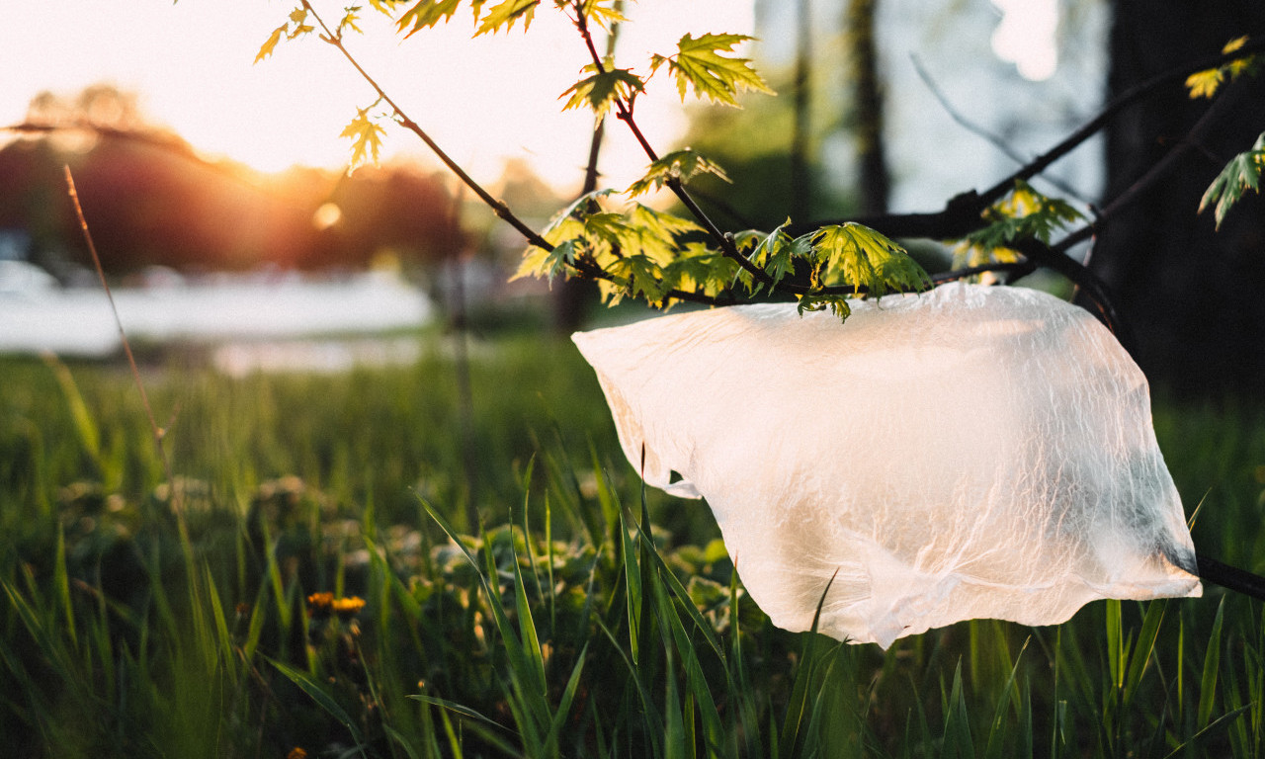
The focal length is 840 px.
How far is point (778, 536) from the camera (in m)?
0.434
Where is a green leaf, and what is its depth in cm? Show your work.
Location: (863, 262)
Opposite edges: (813, 251), (930, 279)
Size in the image = √((930 - 813)² + (279 - 251)²) = 120 px
True size ≈ 6.2 cm
Depth = focal length · true size / size in the image = 840 · 6.2 / 120 = 43.4 cm
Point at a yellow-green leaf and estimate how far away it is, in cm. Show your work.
Location: (674, 171)
Opposite edges: (625, 190), (717, 163)
Size in the image = √((717 - 625)² + (190 - 163)²) = 96 px
True size ≈ 4.8 cm
Depth = focal length · true size / size in the image = 840 · 4.8 / 96 = 42.0 cm
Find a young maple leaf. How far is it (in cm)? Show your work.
Location: (712, 68)
Opposite edges: (655, 55), (772, 90)
Size in the image = √((772 - 655)² + (90 - 55)²) = 122 px
True size ≈ 6.1 cm
Depth = focal length · true size / size in the image = 840 · 6.1 / 122 = 42.0 cm
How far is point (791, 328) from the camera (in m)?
0.467
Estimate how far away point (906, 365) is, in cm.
44.2
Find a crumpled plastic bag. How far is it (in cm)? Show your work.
Location: (907, 456)
Opposite edges: (609, 400), (1180, 511)
Size in the image = √((1180 - 609)² + (511 - 400)²) = 582 px
True size ≈ 30.0 cm
Depth = focal length · true size / size in the image = 840 · 30.0 / 582 = 43.3 cm
